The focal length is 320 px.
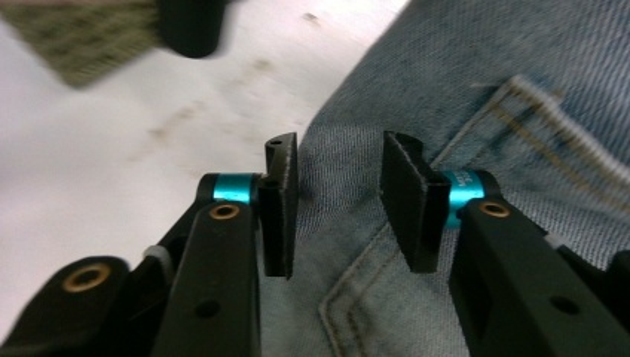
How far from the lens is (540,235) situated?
0.216 feet

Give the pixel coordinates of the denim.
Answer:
[461,73]

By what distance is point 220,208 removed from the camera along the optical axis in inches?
3.00

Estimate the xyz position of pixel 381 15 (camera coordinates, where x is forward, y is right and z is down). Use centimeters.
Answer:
(20.5, 4.2, -10.3)

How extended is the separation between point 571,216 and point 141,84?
0.22m

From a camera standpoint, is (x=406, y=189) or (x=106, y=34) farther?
(x=106, y=34)

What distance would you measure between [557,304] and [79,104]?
22.3 cm

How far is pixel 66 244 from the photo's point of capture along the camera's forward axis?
13.8cm

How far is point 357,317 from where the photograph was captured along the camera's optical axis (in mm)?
118

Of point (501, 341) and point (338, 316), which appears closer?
point (501, 341)

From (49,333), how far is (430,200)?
0.254 ft

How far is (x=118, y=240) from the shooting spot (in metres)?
0.14

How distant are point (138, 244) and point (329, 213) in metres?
0.08

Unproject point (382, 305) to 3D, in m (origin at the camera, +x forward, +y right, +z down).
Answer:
(0.118, 0.025, 0.047)

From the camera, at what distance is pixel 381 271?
122mm

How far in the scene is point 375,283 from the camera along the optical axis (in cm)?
12.2

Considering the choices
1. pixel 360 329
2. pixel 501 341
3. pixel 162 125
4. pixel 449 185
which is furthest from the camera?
pixel 162 125

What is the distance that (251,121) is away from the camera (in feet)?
0.55
